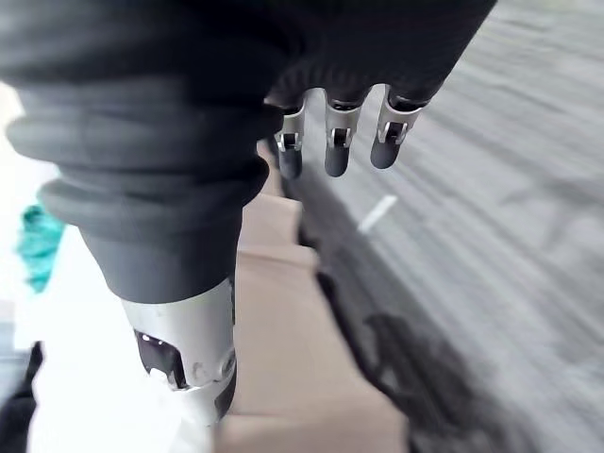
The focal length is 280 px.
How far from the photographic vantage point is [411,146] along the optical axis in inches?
26.30

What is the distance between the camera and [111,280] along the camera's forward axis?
0.063 metres

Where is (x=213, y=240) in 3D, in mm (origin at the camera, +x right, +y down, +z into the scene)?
(-18, 1, 64)

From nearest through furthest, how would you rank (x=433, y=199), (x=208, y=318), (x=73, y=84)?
1. (x=73, y=84)
2. (x=208, y=318)
3. (x=433, y=199)

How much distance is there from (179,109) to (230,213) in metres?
0.024

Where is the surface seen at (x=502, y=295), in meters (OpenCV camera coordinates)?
(0.349, 0.098, 0.477)

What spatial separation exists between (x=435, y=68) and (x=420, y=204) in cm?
56.8

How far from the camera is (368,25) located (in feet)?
0.226

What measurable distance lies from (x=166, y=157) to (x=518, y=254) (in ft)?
1.934

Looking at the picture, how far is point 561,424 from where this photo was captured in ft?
1.267

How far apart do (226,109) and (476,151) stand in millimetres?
663

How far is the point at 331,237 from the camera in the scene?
0.738 metres

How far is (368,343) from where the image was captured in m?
0.596

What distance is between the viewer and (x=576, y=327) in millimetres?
408

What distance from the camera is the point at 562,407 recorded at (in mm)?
391

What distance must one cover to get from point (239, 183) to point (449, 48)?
0.076 meters

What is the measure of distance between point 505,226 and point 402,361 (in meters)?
0.309

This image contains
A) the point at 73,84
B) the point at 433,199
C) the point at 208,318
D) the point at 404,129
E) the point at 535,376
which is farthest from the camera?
the point at 433,199

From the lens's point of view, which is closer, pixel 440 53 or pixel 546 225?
pixel 440 53

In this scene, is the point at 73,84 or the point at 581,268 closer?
the point at 73,84

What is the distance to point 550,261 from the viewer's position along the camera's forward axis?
0.450 m

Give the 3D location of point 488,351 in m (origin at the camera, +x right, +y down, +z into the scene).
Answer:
(0.318, 0.188, 0.467)

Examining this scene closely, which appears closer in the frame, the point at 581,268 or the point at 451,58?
the point at 451,58
